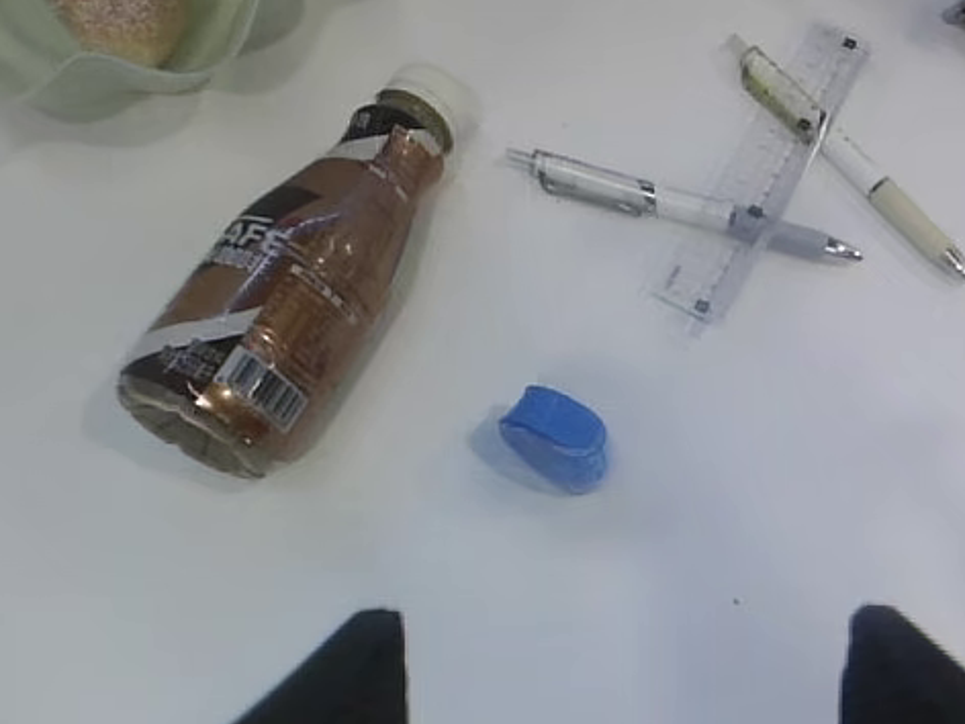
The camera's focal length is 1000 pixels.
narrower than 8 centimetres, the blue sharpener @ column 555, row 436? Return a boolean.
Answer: true
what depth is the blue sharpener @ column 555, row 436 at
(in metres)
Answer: around 0.331 metres
